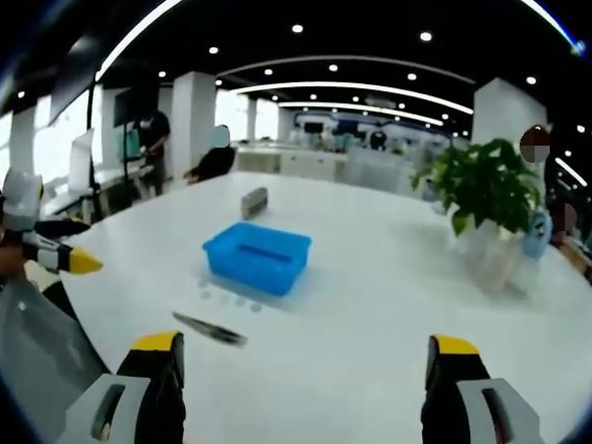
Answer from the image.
- In three-dimensional space, how far apart are point (483,250) and point (231,93)? A rough figure will do.
- Around 603 centimetres.
- Is it more than 75 centimetres from the camera to point (220,146)?
- Yes.
- Camera-to-point (368,404) range? A rough figure will do.
- About 16 centimetres from the camera.
